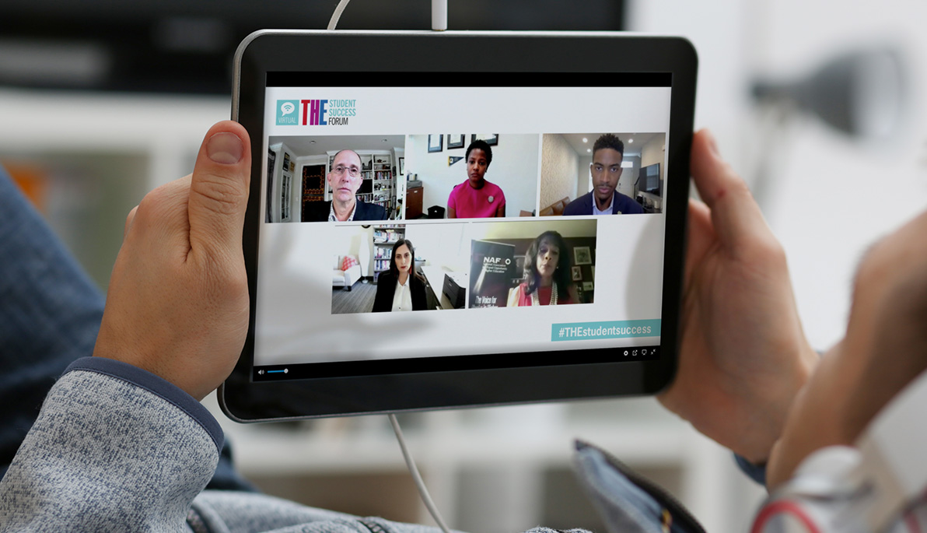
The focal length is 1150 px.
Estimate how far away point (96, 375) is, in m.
0.494
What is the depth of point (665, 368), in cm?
63.2
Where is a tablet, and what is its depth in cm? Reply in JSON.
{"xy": [460, 219], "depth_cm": 58.1}
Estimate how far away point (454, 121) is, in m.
0.571
